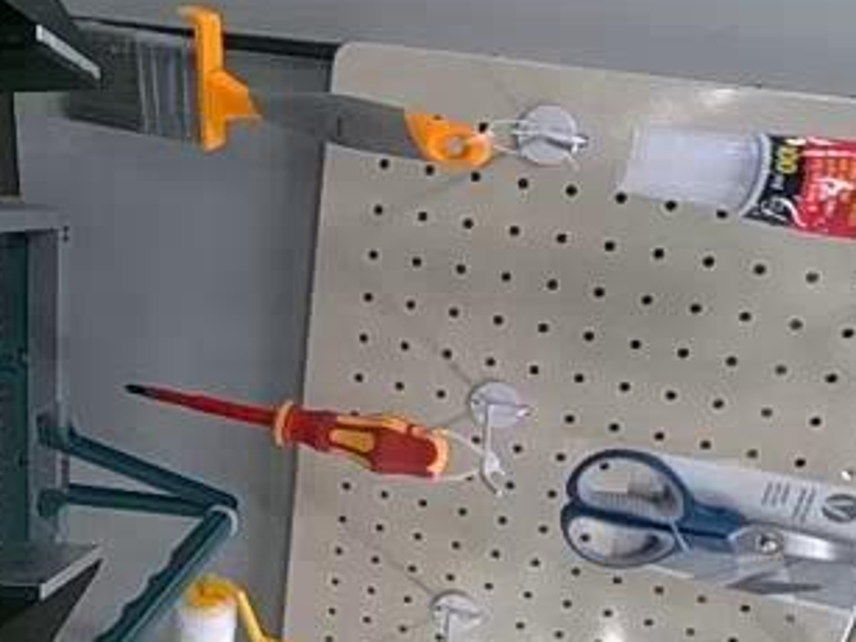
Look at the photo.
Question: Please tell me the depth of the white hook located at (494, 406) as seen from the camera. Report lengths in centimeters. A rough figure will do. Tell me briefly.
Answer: I'd say 40 cm.

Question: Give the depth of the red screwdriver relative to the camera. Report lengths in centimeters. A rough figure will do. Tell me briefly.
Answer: Depth: 33 cm.

